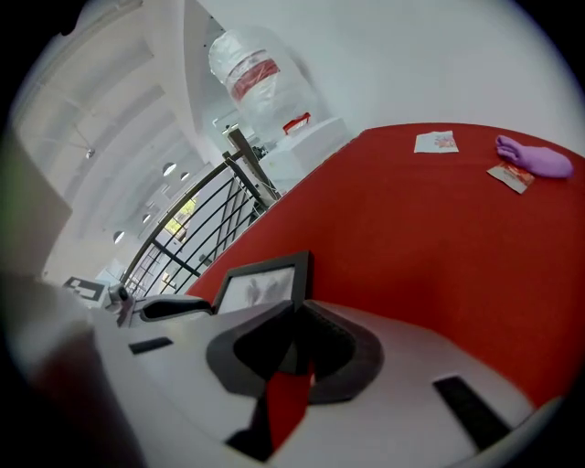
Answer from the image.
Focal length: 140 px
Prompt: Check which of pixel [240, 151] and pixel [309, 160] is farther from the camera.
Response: pixel [240, 151]

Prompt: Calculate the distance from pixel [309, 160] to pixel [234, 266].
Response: 36.0 centimetres

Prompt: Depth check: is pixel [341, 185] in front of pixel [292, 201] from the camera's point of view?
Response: yep

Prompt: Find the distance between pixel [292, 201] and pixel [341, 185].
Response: 10.6 centimetres

